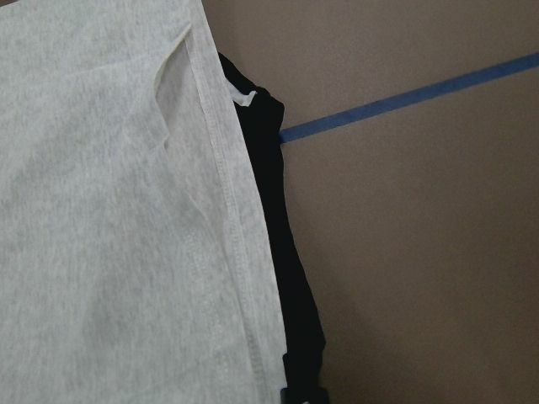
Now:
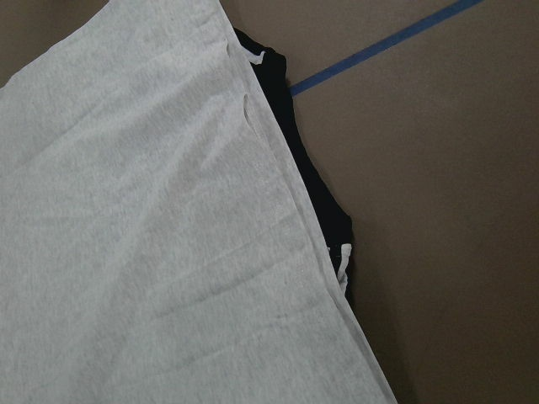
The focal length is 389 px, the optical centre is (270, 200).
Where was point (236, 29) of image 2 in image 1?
[223, 56]
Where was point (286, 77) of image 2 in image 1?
[279, 130]
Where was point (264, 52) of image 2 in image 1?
[254, 92]
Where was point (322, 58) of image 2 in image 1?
[330, 116]
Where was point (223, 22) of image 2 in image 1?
[204, 40]
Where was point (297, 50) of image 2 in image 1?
[298, 99]
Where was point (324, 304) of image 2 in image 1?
out of view
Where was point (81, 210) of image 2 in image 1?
out of view
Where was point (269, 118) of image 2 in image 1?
[248, 180]
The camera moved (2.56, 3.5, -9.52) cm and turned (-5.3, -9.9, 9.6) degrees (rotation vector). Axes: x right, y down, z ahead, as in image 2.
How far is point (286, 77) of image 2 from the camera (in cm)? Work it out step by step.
In image 1: (279, 130)
Lens distortion: small
Corrected for the turn = (279, 130) rotated by (5.3, 9.9, -9.6) degrees = (332, 84)
Disparity in x = 332 - 286 = 46 px
Pixels from centre = 332 - 270 = 62 px
Depth = (focal length * move right - pixels from centre * move ahead) / disparity = (389 * 2.56 - 62 * (-9.52)) / 46 = (995.84 - (-590.24)) / 46 = 1586.08 / 46 = 34.5 cm
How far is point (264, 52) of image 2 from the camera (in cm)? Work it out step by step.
In image 1: (254, 92)
Lens distortion: small
Corrected for the turn = (254, 92) rotated by (5.3, 9.9, -9.6) degrees = (300, 50)
Disparity in x = 300 - 264 = 36 px
Pixels from centre = 300 - 270 = 30 px
Depth = (focal length * move right - pixels from centre * move ahead) / disparity = (389 * 2.56 - 30 * (-9.52)) / 36 = (995.84 - (-285.6)) / 36 = 1281.44 / 36 = 35.6 cm
